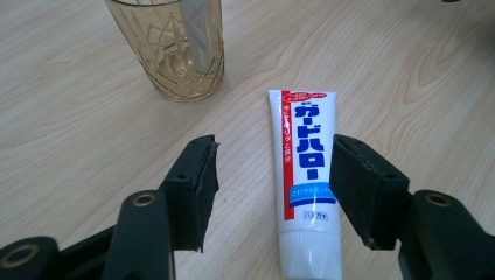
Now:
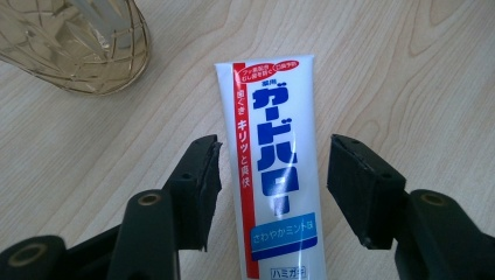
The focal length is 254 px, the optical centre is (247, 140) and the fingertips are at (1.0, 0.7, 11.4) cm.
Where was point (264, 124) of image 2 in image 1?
[302, 126]
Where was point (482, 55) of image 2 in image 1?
[457, 108]
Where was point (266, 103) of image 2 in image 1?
[304, 114]
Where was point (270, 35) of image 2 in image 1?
[306, 78]
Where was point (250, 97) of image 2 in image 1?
[293, 110]
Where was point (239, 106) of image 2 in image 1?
[285, 115]
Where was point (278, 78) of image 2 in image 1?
[312, 102]
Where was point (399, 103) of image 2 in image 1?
[397, 132]
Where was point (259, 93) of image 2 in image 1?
[299, 109]
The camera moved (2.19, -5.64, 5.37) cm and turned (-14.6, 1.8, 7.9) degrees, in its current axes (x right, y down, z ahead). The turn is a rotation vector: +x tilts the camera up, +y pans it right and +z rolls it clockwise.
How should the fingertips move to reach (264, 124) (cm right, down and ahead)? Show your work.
In image 1: (302, 126)
Lens distortion: small
Corrected for the turn = (302, 126) rotated by (14.6, -1.8, -7.9) degrees = (289, 52)
Disparity in y = 52 - 124 = -72 px
Pixels from centre = 52 - 140 = -88 px
Depth = (focal length × move down - pixels from centre × move ahead) / disparity = (254 × (-5.64) - (-88) × 5.37) / (-72) = (-1432.56 - (-472.56)) / (-72) = -960 / (-72) = 13.3 cm
Right of the camera = (x - centre x) × depth / focal length = (264 - 247) × 13.3 / 254 = 0.9 cm
Down from the camera = (y - centre y) × depth / focal length = (124 - 140) × 13.3 / 254 = -0.8 cm
Offset = (right, down, depth) - fingertips = (0.9, -0.8, 13.3) - (1.0, 0.7, 11.4) = (-0.1, -1.5, 1.9) cm
Would closing now pinch that exact spot? no
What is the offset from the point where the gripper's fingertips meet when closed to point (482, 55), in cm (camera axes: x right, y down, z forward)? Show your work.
In image 1: (457, 108)
Lens distortion: small
Corrected for the turn = (457, 108) rotated by (14.6, -1.8, -7.9) degrees = (449, 10)
Disparity in y = 10 - 55 = -45 px
Pixels from centre = 10 - 140 = -130 px
Depth = (focal length × move down - pixels from centre × move ahead) / disparity = (254 × (-5.64) - (-130) × 5.37) / (-45) = (-1432.56 - (-698.1)) / (-45) = -734.46 / (-45) = 16.3 cm
Right of the camera = (x - centre x) × depth / focal length = (482 - 247) × 16.3 / 254 = 15.1 cm
Down from the camera = (y - centre y) × depth / focal length = (55 - 140) × 16.3 / 254 = -5.5 cm
Offset = (right, down, depth) - fingertips = (15.1, -5.5, 16.3) - (1.0, 0.7, 11.4) = (14.1, -6.2, 4.9) cm
Would closing now pinch that exact spot? no
